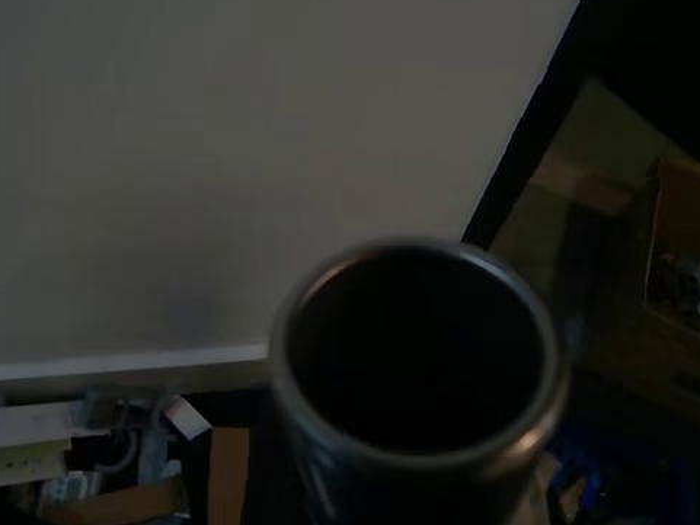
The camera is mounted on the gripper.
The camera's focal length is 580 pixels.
Weighing the spot at pixel (546, 38) against the spot at pixel (8, 348) for camera distance, the nearer is the spot at pixel (546, 38).
The spot at pixel (578, 202) and the spot at pixel (89, 354) are 73.1 centimeters apart.
From the lens, the spot at pixel (165, 87) is about 32.8 centimeters away.
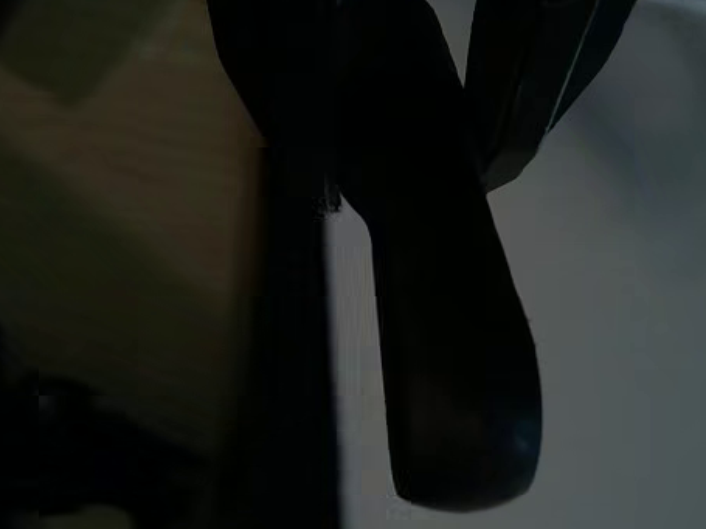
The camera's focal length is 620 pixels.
Weighing the spot at pixel (6, 67) against the spot at pixel (610, 31) for camera distance, the nearer is the spot at pixel (610, 31).
The spot at pixel (610, 31) and the spot at pixel (107, 82) are 80.8 centimeters apart.
From the lens, the spot at pixel (107, 82) is about 77.7 centimeters away.
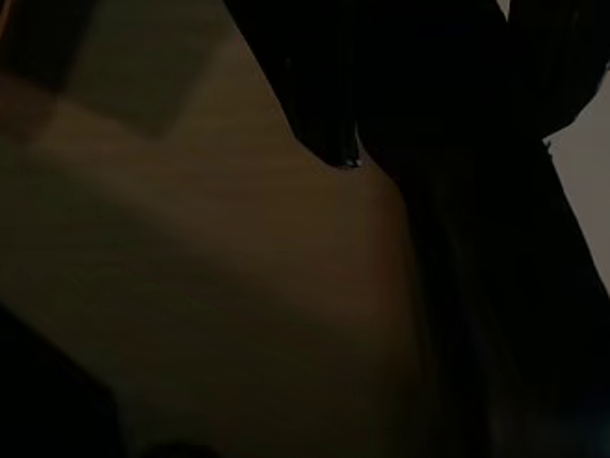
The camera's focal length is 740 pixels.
The spot at pixel (26, 185) and the spot at pixel (129, 120) are 15.3 centimeters apart.
From the lens, the spot at pixel (211, 242) is about 92.9 centimeters away.
